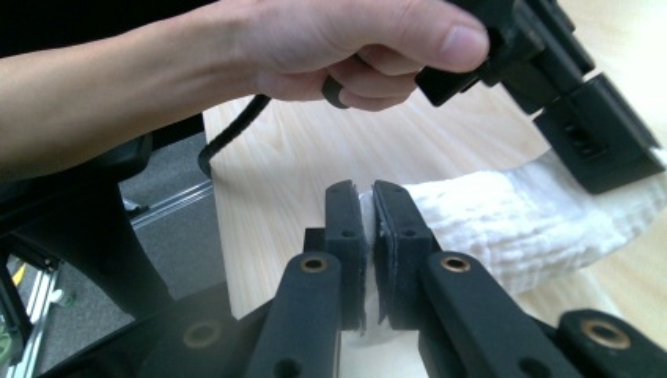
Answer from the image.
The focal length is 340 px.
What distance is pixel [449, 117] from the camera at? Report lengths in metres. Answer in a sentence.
It's 0.303 meters away.
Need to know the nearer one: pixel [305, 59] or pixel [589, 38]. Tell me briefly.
Pixel [305, 59], I think.
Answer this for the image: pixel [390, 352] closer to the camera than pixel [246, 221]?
yes
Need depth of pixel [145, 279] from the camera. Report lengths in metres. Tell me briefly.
Depth: 0.432 meters.
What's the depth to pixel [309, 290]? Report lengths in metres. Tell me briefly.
Around 0.062 meters.
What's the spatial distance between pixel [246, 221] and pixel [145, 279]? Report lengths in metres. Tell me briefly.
0.245 meters
